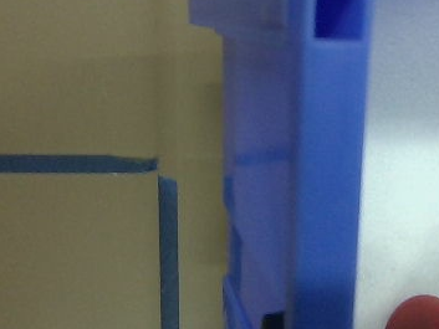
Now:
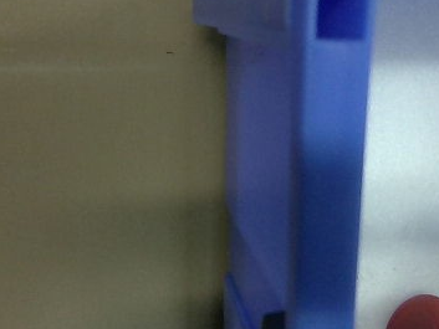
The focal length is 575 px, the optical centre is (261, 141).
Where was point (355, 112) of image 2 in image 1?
moved
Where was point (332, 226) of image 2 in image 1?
moved
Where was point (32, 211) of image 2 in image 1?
out of view
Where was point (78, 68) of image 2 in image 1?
out of view
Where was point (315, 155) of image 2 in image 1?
moved
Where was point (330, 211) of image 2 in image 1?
moved
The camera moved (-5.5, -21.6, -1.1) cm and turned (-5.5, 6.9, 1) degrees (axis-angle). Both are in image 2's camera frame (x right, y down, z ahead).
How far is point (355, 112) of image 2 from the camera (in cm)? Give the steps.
Same point in image 1: it moved, so can't triangulate
Estimated depth ~ 10.2 cm
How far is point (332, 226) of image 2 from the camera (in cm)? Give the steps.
Same point in image 1: it moved, so can't triangulate
Estimated depth ~ 10.6 cm
